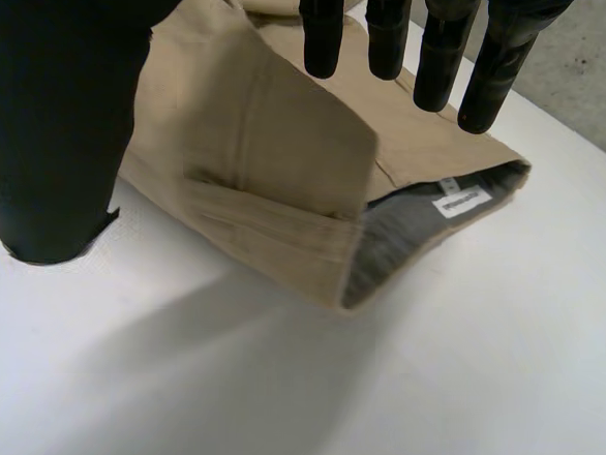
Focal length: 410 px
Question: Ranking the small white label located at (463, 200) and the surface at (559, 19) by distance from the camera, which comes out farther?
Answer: The surface at (559, 19)

